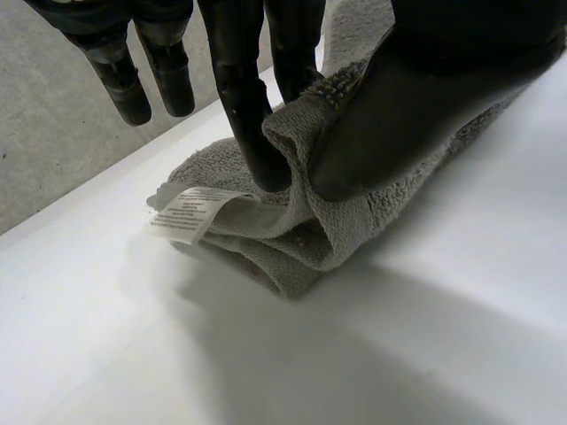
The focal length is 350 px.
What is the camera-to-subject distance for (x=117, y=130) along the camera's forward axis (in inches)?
25.29

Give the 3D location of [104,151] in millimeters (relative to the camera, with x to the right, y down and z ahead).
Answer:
(-331, -117, 638)

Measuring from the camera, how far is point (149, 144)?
65.8 centimetres

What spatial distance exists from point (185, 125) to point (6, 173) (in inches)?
11.89

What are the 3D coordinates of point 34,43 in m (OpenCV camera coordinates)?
(-0.398, -0.274, 0.550)

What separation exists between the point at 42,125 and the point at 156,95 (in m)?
0.199

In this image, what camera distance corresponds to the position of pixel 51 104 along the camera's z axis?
0.578 metres

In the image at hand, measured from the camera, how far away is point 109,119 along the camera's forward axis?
0.631 metres

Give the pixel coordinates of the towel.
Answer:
(292,230)

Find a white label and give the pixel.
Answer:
(190, 212)

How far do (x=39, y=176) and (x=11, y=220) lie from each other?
0.278ft

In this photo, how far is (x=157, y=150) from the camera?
0.585 meters

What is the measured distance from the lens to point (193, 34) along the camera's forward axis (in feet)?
2.252

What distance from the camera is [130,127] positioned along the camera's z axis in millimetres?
655

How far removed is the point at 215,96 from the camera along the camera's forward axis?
0.736m

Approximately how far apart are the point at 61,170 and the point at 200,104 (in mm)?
289
